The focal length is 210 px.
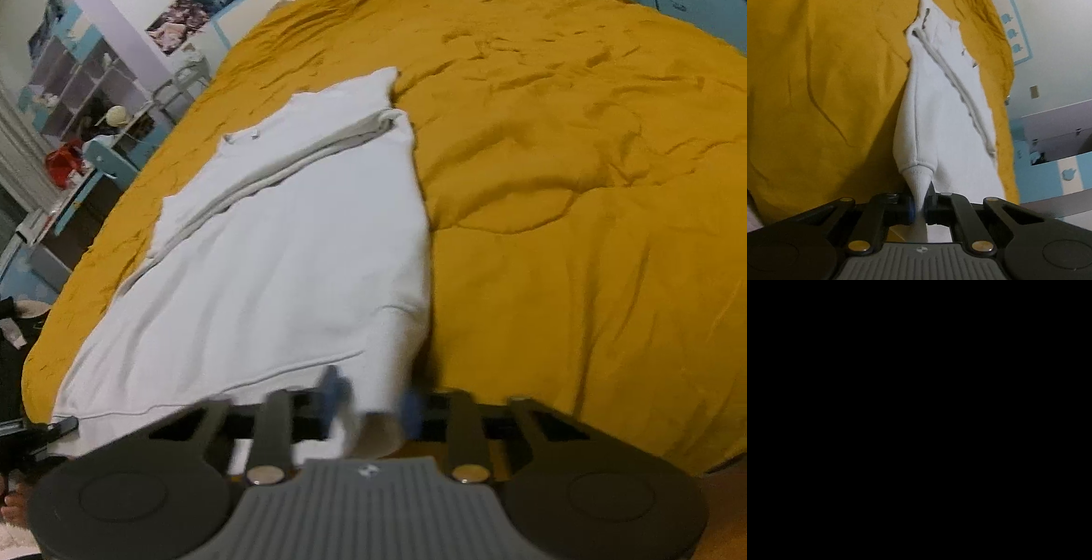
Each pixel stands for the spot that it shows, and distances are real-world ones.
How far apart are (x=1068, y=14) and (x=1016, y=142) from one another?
1.595m

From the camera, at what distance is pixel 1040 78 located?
2071 millimetres

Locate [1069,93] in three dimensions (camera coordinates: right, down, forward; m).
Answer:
(1.787, -0.546, 2.013)

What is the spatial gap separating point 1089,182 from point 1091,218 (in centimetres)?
67.7

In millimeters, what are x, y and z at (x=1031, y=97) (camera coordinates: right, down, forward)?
(1358, -511, 2273)

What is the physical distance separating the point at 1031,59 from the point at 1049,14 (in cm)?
57.2

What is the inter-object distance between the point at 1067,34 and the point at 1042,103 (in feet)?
3.006

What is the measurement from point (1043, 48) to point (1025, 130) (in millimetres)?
942

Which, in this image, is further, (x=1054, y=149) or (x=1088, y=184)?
(x=1054, y=149)

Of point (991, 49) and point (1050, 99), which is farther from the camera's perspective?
point (1050, 99)

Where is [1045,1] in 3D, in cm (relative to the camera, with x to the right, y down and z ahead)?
(126.9, -138.7, 150.1)

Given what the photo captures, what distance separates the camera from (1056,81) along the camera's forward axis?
200.2 cm

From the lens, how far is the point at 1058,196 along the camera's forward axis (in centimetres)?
156.4

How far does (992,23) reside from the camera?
1.538 m

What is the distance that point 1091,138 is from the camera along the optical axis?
6.174 ft

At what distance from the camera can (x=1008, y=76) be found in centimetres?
180.0

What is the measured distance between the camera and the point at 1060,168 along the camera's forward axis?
5.592ft

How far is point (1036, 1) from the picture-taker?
5.057 feet

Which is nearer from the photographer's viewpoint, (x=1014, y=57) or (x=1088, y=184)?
(x=1088, y=184)

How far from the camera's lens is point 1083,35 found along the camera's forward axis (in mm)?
1534

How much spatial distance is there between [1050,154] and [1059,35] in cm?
140.8
